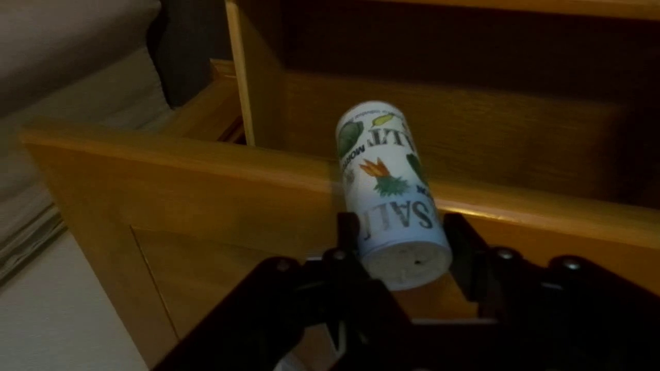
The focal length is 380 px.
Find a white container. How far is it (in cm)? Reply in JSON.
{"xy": [402, 242], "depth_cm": 14.8}
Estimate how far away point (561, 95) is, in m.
0.44
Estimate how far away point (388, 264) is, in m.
0.16
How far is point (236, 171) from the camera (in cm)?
28.8
